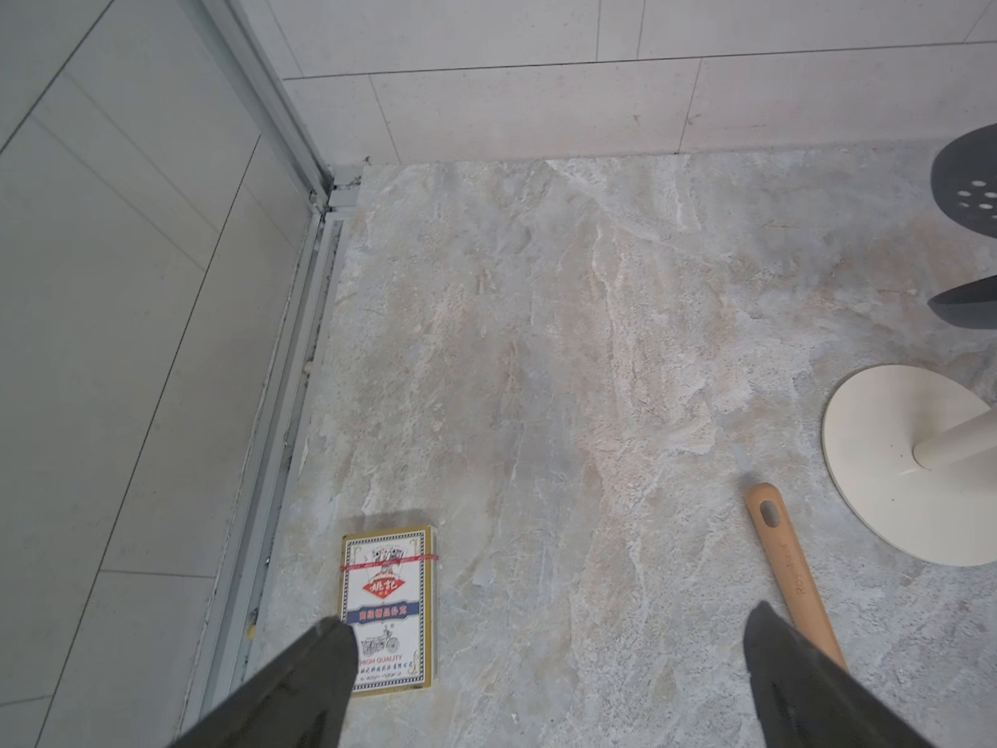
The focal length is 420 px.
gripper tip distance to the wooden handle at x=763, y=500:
0.232 m.
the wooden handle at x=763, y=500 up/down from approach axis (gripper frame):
0.098 m down.
